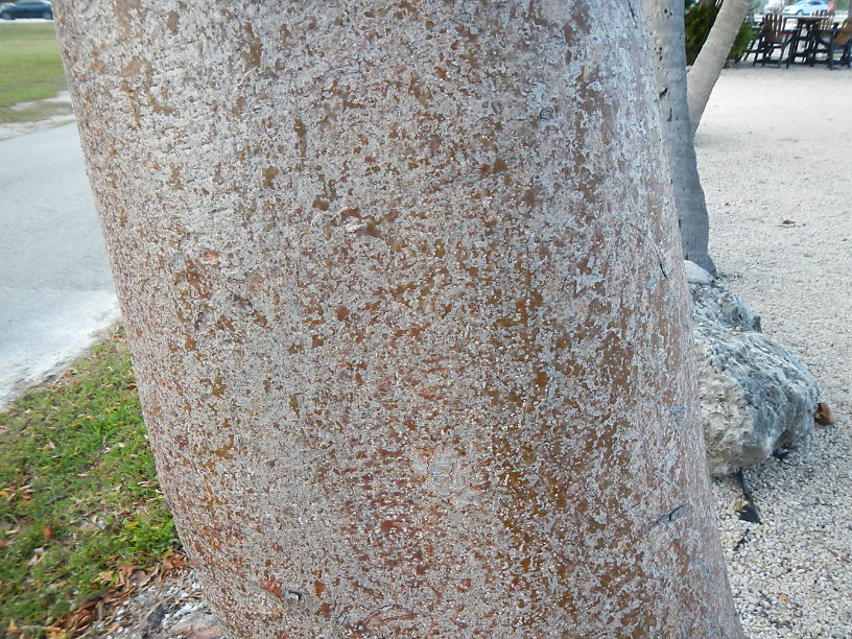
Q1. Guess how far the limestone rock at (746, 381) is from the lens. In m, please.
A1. 2.523

